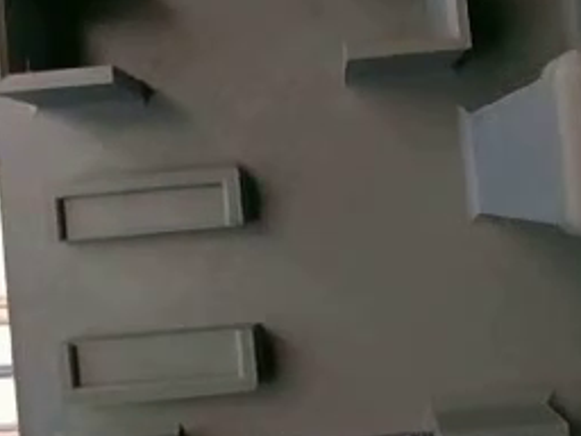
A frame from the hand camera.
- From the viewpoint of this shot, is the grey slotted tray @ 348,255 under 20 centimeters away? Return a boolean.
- false
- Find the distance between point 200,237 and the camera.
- 27.1 centimeters
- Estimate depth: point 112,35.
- 27.0 centimeters
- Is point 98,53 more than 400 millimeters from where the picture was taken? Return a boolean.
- false
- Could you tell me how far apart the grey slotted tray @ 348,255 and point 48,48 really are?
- 10.7 centimeters
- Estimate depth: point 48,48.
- 26.2 centimeters
